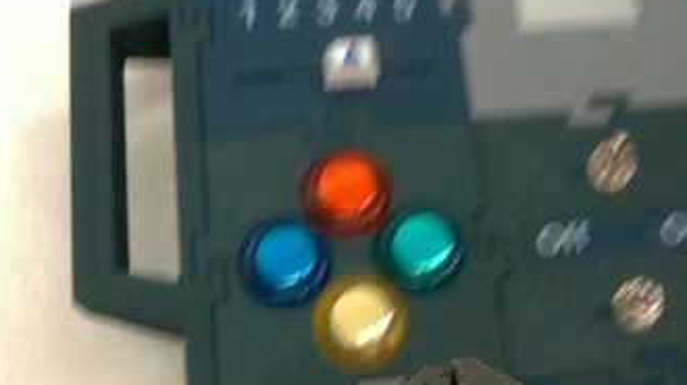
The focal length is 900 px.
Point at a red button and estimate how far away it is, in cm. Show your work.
Position in the image: (346, 180)
Edges: (302, 192), (388, 192)
Apparent size = 388 - 302 = 86 px
Real size ≈ 3.0 cm
Distance = focal length * real size / apparent size = 900 * 3.0 / 86 = 31.4 cm
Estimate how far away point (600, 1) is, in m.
0.361
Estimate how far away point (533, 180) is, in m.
0.336
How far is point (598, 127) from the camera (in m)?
0.344
